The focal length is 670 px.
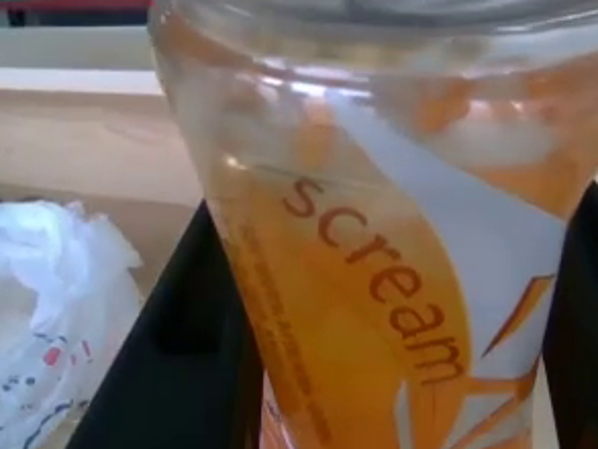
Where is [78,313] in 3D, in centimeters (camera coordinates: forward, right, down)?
(42.3, -13.5, 5.5)

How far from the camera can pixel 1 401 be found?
37.6 centimetres

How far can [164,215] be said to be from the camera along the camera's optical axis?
628 mm

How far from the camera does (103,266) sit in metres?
0.454

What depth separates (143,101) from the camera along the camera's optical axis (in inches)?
22.45

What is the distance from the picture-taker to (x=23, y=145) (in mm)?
682

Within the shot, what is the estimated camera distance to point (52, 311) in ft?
1.365

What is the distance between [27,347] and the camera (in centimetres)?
39.7

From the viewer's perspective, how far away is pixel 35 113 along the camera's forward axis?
25.46 inches

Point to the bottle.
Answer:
(413, 280)
